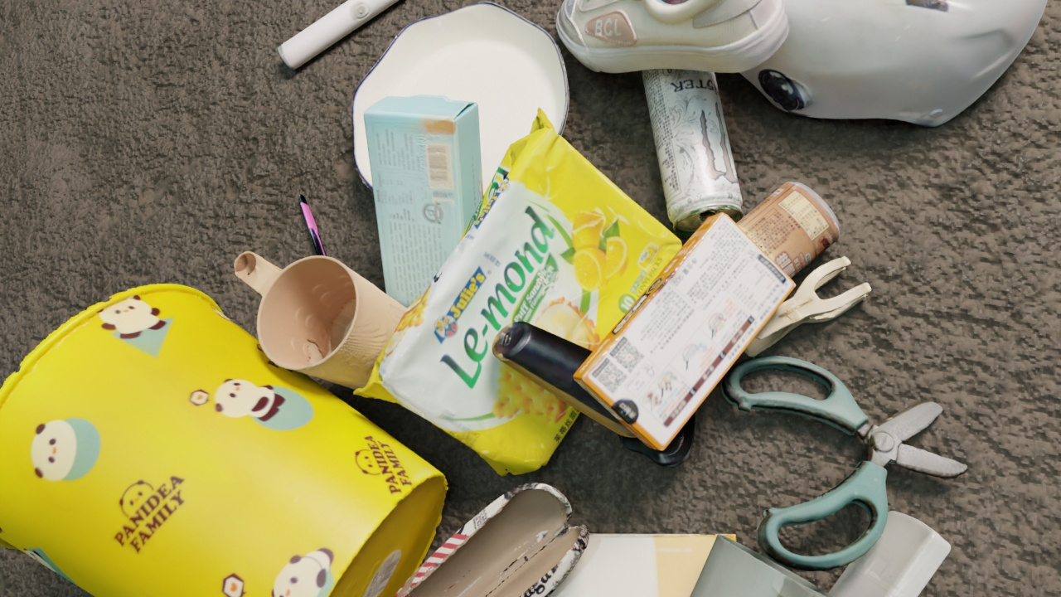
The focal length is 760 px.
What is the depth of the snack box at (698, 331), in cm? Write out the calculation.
Opposite edges: (761, 249), (615, 418)
Physical span ≈ 15.2 cm
Apparent span = √((761 - 615)² + (418 - 249)²) = 223 px
Depth = focal length × physical span / apparent span = 760 × 15.2 / 223 = 51.8 cm
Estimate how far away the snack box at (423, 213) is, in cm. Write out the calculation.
Opposite edges: (395, 97), (407, 306)
Physical span ≈ 16.7 cm
Apparent span = √((407 - 395)² + (306 - 97)²) = 209 px
Depth = focal length × physical span / apparent span = 760 × 16.7 / 209 = 60.7 cm
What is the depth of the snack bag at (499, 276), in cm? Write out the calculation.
Opposite edges: (608, 178), (450, 436)
Physical span ≈ 22.9 cm
Apparent span = √((608 - 450)² + (436 - 178)²) = 303 px
Depth = focal length × physical span / apparent span = 760 × 22.9 / 303 = 57.4 cm
